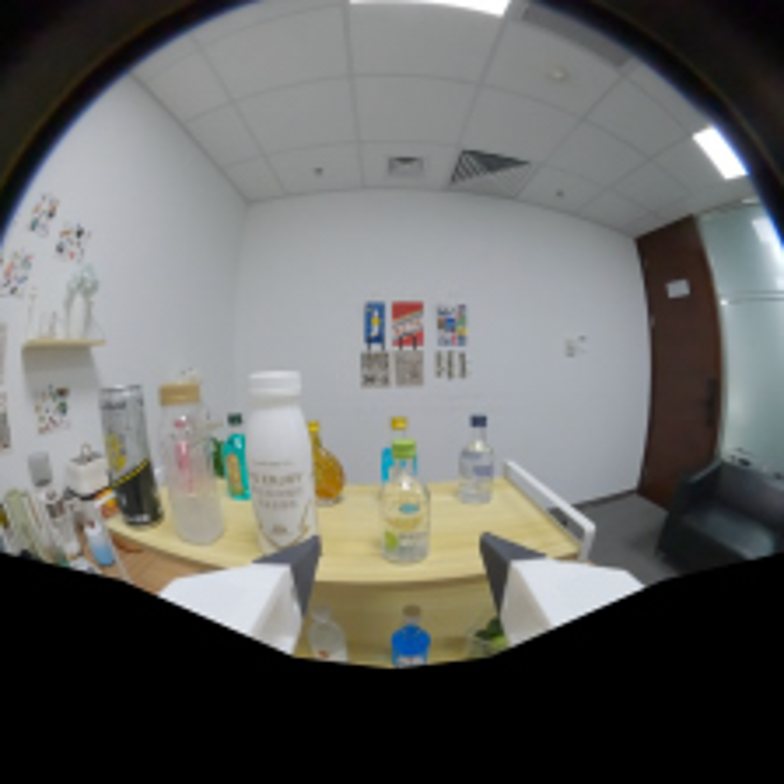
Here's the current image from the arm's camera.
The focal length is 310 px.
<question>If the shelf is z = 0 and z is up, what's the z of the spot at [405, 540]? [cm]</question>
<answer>2.5 centimetres</answer>
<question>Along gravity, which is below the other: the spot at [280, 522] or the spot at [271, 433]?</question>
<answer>the spot at [280, 522]</answer>
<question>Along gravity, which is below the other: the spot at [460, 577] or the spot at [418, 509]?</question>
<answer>the spot at [460, 577]</answer>
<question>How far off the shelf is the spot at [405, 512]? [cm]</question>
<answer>4.8 centimetres</answer>
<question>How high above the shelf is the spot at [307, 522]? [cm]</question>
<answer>3.7 centimetres</answer>
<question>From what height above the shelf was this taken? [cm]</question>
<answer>15.6 centimetres</answer>
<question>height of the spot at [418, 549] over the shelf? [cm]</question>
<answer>1.5 centimetres</answer>
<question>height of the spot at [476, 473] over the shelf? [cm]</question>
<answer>3.7 centimetres</answer>
